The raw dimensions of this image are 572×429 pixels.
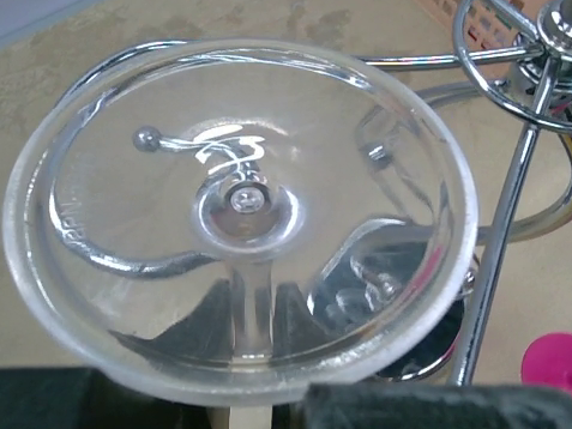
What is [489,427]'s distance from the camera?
3.3 cm

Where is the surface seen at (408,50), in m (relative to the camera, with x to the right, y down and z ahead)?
(0.133, -0.178, 0.505)

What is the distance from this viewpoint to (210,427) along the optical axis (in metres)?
0.081

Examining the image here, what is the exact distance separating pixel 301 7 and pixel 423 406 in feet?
1.841

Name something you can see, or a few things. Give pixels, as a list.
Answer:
- wine glass rack (566,25)

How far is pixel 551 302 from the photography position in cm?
40.1

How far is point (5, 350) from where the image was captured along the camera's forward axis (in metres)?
0.406

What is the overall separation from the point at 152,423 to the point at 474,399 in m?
0.032

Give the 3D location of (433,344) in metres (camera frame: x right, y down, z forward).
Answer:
(0.119, 0.105, 0.378)

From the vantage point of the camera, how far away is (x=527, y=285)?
40.7cm

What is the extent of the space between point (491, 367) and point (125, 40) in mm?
502

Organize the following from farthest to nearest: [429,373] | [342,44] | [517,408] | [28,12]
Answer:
[28,12], [342,44], [429,373], [517,408]

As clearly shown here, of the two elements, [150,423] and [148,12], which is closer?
[150,423]

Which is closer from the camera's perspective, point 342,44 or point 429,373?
point 429,373

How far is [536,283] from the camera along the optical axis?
40.7 centimetres

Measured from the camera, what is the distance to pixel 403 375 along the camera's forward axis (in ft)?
1.213

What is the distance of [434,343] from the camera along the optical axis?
379 millimetres

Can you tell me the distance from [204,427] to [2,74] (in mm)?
573
